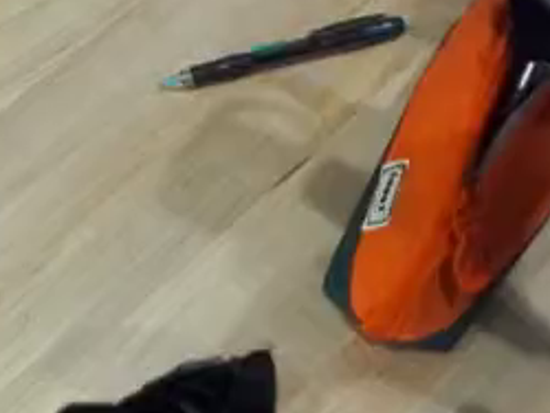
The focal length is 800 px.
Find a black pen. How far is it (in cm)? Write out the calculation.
Position in the image: (287, 53)
Opposite edges: (163, 82), (406, 21)
Apparent size = √((406 - 163)² + (82 - 21)²) = 251 px
Real size ≈ 14.5 cm
Depth = focal length × real size / apparent size = 800 × 14.5 / 251 = 46.2 cm
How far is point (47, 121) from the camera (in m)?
0.447
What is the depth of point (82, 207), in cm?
43.4
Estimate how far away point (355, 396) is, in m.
0.415
